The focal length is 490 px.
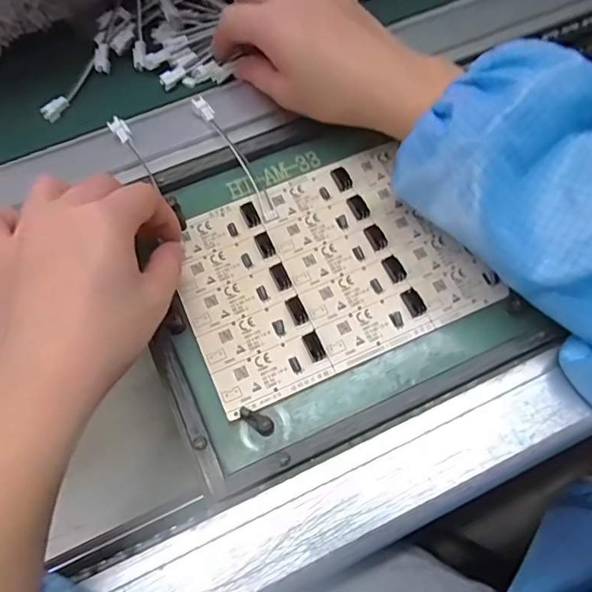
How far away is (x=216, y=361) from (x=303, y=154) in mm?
153

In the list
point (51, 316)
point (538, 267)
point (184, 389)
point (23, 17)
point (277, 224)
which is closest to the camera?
point (51, 316)

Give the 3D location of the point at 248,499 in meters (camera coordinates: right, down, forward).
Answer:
(-0.025, 0.105, 0.254)

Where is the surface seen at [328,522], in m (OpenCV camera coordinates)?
(0.016, 0.112, 0.243)

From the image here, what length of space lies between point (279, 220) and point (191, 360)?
0.342ft

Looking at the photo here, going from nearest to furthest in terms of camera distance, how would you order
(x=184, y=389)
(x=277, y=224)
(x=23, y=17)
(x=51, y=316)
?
1. (x=51, y=316)
2. (x=184, y=389)
3. (x=277, y=224)
4. (x=23, y=17)

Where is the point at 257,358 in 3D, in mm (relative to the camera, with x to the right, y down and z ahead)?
(-22, 36, 284)

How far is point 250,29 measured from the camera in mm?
297

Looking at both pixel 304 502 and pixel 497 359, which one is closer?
pixel 304 502

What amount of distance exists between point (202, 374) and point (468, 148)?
0.18m

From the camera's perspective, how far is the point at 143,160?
12.77 inches

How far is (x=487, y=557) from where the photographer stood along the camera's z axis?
75.1 cm

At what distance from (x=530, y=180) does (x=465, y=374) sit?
10.7 centimetres

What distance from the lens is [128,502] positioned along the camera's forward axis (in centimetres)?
36.8

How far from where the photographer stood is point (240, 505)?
9.88 inches

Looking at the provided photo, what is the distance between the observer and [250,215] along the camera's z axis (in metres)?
0.32

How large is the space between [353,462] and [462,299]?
117 millimetres

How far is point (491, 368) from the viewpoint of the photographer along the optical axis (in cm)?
27.6

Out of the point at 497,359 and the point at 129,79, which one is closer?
the point at 497,359

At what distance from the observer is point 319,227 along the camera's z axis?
316 mm

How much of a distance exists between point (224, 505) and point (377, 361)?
11.3cm

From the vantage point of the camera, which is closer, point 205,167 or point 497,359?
point 497,359

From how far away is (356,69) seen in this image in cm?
27.5
